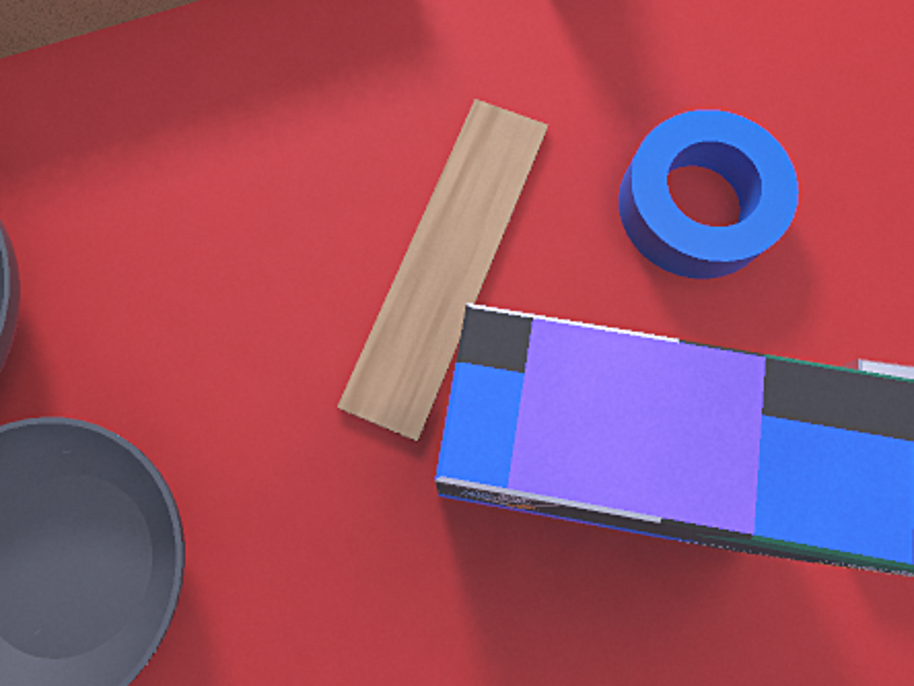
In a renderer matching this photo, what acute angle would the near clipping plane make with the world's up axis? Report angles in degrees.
about 77 degrees

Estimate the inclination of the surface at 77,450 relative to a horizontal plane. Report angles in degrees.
about 45 degrees

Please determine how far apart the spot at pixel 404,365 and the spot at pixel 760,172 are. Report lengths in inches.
about 5 in

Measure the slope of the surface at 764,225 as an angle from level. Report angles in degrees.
about 0 degrees

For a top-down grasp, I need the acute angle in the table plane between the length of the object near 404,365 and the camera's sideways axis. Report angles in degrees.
about 68 degrees

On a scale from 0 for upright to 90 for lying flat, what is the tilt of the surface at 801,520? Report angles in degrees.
about 90 degrees

